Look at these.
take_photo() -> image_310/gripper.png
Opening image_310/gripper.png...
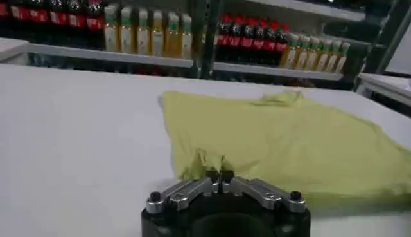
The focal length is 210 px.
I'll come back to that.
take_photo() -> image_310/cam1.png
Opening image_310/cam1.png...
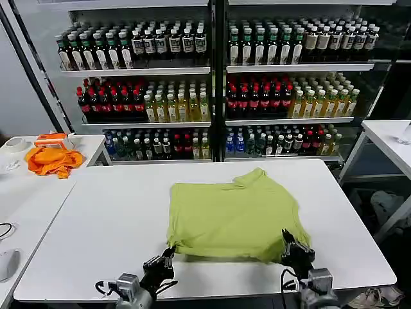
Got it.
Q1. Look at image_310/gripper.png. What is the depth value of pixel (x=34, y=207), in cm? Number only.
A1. 21.2

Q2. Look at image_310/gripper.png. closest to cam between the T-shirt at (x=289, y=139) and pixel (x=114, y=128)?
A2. pixel (x=114, y=128)

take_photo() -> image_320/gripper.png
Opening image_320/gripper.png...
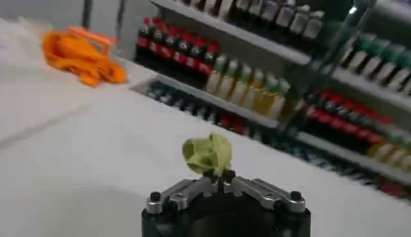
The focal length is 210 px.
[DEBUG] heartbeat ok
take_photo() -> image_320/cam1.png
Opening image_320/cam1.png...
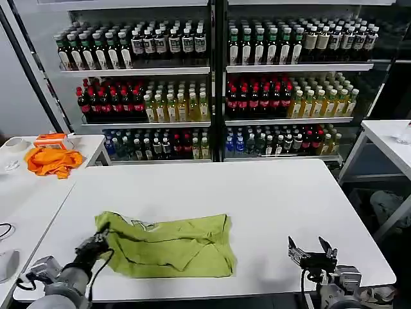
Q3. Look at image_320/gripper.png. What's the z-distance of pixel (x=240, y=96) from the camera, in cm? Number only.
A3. 113.0

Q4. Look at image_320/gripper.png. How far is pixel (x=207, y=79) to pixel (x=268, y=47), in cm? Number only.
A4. 34.7

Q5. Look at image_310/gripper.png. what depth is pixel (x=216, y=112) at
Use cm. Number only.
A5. 46.7

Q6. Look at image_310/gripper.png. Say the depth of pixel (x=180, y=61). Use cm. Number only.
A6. 108.0

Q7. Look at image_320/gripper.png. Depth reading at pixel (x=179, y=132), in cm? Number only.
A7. 53.1

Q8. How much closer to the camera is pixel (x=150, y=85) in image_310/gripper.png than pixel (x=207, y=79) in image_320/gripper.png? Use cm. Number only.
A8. 59.2

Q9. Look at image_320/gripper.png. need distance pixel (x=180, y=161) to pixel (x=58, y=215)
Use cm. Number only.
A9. 22.0

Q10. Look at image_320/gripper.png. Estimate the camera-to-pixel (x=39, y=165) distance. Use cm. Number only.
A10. 30.0

